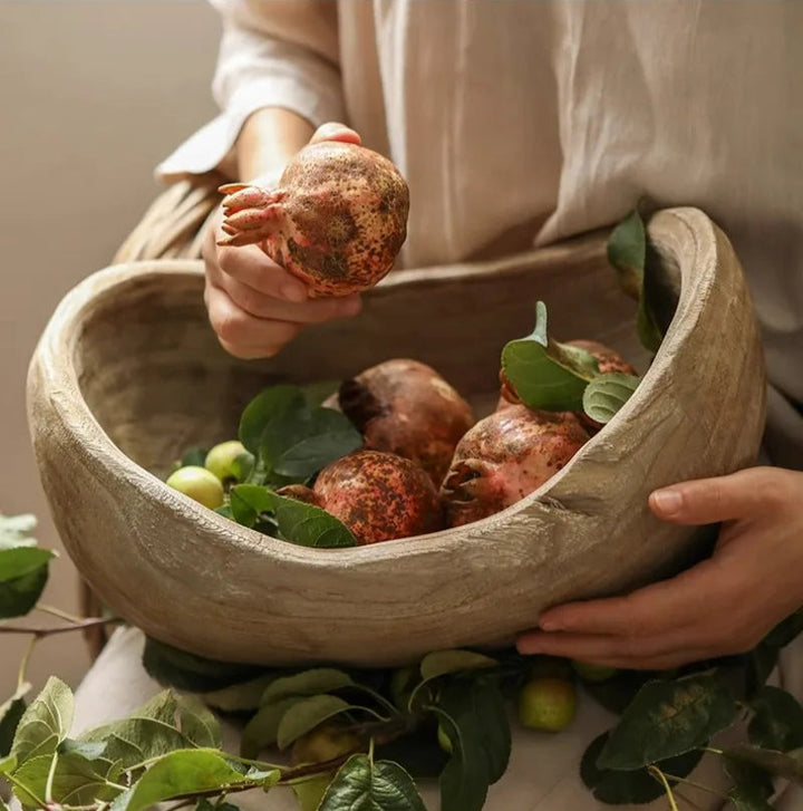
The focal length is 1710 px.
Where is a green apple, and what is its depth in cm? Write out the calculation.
Pixel: (323, 744)
Edges: (292, 752), (356, 736)
Size in the image = sqrt((356 - 292)^2 + (752 - 736)^2) = 66 px
Real size: about 3.2 cm
Distance = focal length * real size / size in the image = 1710 * 3.2 / 66 = 82.9 cm
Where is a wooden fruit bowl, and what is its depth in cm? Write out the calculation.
Pixel: (402, 588)
Edges: (50, 493), (758, 404)
Size in the image = sqrt((758 - 50)^2 + (493 - 404)^2) = 714 px
Real size: about 34.6 cm
Distance = focal length * real size / size in the image = 1710 * 34.6 / 714 = 82.9 cm
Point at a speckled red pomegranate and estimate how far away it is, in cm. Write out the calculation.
Pixel: (326, 216)
Edges: (225, 219), (406, 216)
Size in the image = sqrt((406 - 225)^2 + (219 - 216)^2) = 181 px
Real size: about 8.8 cm
Distance = focal length * real size / size in the image = 1710 * 8.8 / 181 = 83.1 cm
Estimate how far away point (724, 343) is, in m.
0.823
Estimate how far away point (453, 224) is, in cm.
103.6
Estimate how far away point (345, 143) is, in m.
0.860
